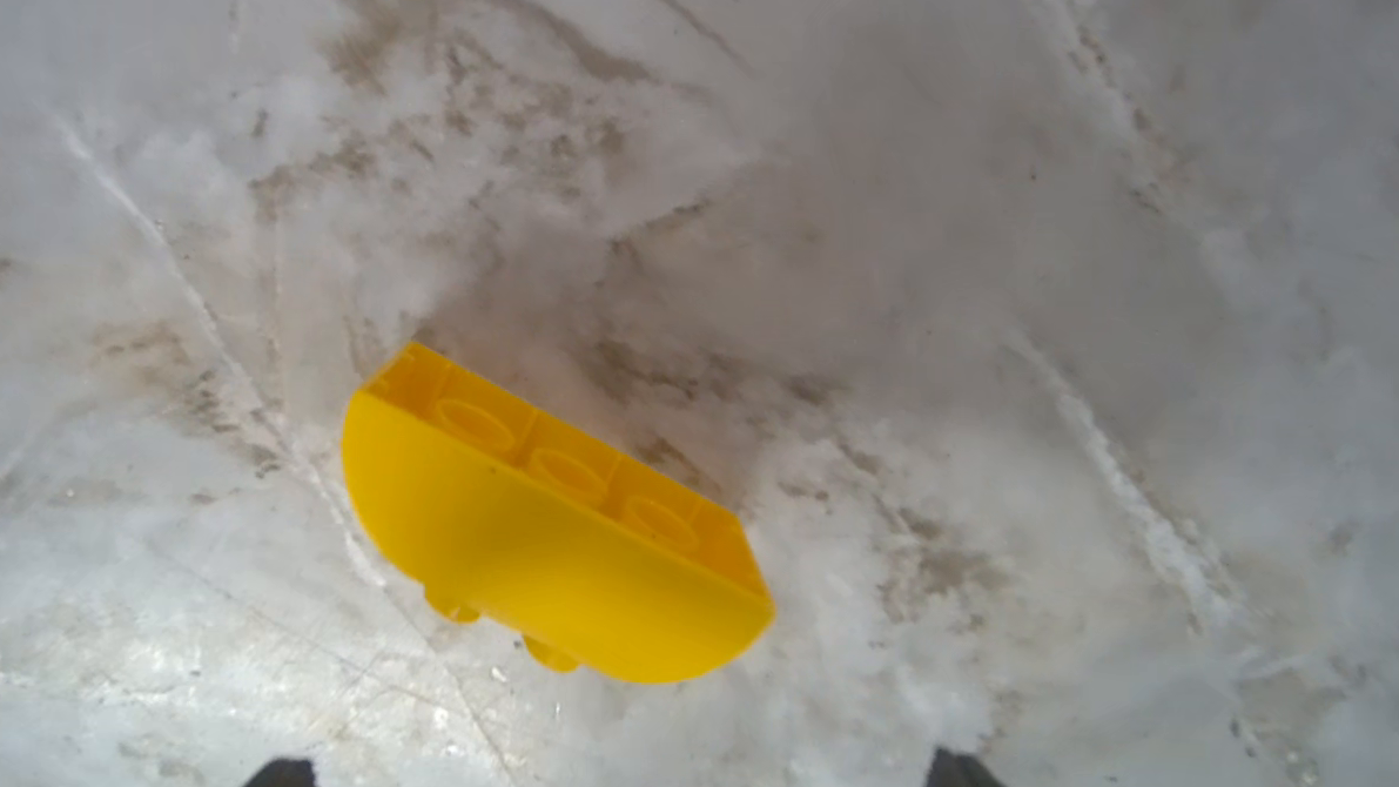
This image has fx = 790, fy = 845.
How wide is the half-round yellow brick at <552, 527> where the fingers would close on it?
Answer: approx. 0.028 meters
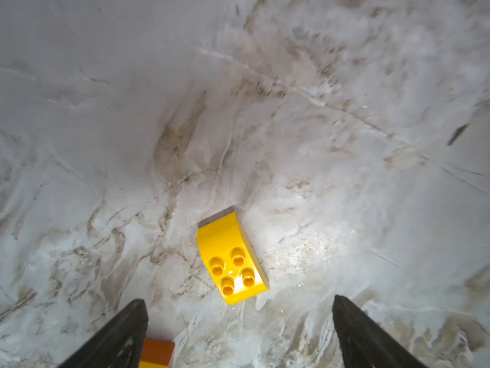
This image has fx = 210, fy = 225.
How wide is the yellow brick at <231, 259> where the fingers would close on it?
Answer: approx. 0.035 meters
